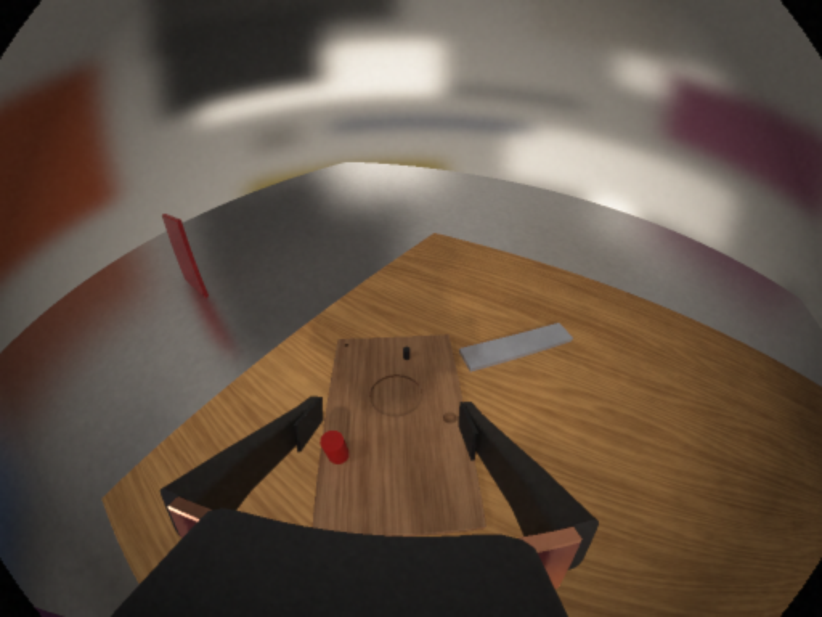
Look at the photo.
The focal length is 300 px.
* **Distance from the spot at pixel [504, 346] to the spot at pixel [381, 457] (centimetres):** 15.7 centimeters
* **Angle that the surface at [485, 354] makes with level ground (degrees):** 1°
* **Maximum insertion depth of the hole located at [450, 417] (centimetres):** 0.5 centimeters
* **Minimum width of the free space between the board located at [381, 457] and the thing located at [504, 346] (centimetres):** 0.7 centimeters
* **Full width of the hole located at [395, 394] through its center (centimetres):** 4.2 centimeters
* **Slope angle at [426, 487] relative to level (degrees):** 0°
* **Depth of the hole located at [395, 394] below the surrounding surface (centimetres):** 0.3 centimeters
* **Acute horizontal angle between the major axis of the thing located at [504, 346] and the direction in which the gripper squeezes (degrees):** 17°
